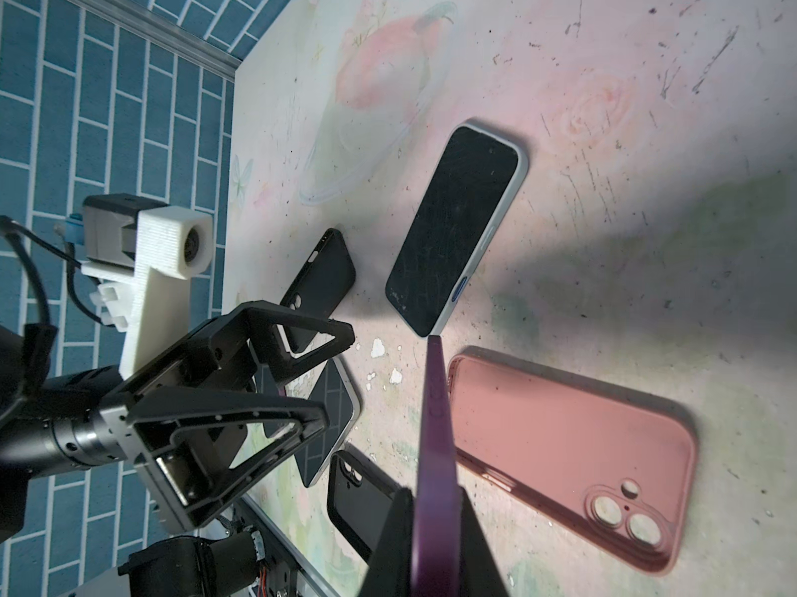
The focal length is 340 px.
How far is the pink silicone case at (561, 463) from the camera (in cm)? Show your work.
True span ≈ 8.5 cm
Endpoints: (538, 510), (601, 384)
Apparent span = sqrt((601 - 538)^2 + (510 - 384)^2) = 141 px
Depth = focal length * true span / apparent span = 340 * 8.5 / 141 = 20.5 cm
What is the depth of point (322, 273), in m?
0.395
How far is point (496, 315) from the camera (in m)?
0.239
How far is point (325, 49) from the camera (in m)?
0.422
